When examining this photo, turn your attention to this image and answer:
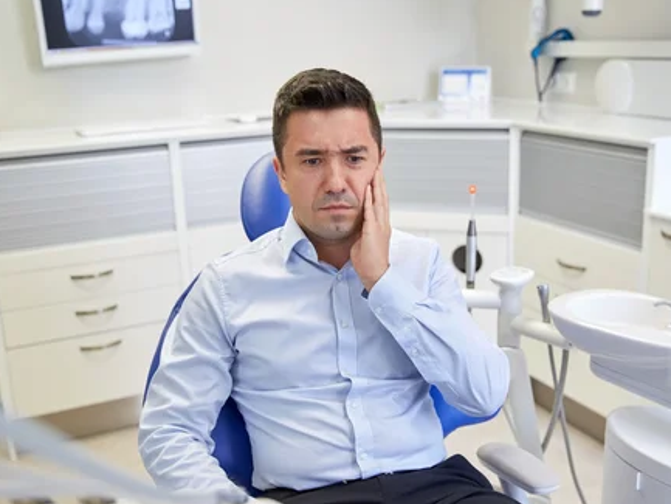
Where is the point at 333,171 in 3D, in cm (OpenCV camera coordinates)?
(0, -15, 145)

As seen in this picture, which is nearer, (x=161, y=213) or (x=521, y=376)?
(x=521, y=376)

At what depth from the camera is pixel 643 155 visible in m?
2.25

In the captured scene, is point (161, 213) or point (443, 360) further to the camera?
point (161, 213)

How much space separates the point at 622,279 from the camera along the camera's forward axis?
2377 mm

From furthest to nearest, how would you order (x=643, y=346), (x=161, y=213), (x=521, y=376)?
(x=161, y=213) > (x=521, y=376) > (x=643, y=346)

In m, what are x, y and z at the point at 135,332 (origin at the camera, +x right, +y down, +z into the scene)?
(-0.72, 0.29, 2.88)

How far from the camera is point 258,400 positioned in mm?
1471

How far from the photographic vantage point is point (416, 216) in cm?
300

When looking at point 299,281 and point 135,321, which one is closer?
point 299,281

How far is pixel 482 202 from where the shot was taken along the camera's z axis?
9.43 feet

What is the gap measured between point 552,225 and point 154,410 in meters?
1.71

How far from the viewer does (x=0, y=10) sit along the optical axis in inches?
116

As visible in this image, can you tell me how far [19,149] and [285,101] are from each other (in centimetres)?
141

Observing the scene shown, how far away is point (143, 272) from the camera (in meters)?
2.83

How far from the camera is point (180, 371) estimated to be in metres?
1.43

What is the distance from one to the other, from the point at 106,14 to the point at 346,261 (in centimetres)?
193

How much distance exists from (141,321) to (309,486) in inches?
62.9

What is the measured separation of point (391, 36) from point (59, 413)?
2121 mm

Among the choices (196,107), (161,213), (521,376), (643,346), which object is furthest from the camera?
(196,107)

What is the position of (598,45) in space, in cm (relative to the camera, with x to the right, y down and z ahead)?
(98, -77, 293)

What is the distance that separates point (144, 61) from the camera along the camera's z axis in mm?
3188

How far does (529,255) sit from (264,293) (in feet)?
5.11
